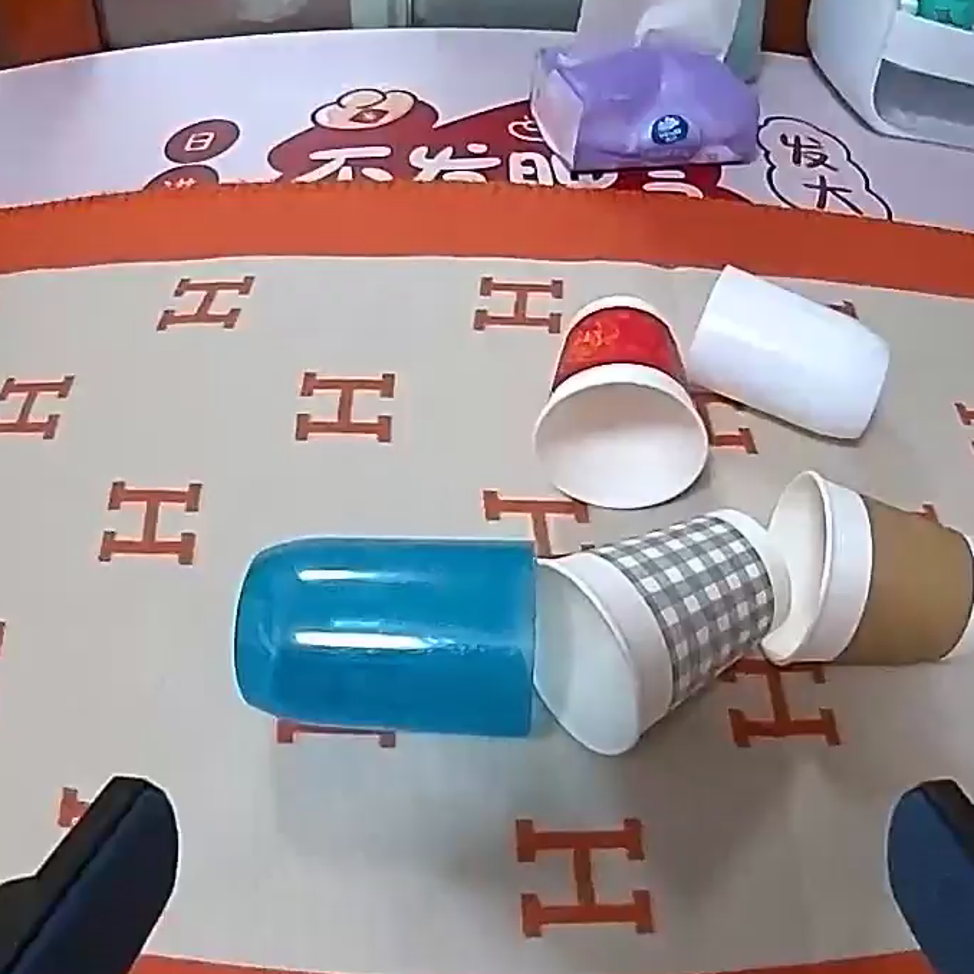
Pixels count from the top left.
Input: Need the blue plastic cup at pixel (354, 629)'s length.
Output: 101 mm.
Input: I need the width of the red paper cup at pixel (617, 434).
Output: 65 mm.
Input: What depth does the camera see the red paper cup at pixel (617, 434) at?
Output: 372 mm.
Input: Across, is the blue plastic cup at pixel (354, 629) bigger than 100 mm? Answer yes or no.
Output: No.
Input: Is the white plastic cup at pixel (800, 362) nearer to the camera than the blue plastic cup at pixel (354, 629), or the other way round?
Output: The blue plastic cup.
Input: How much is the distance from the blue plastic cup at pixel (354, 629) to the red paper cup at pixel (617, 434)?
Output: 148 mm.
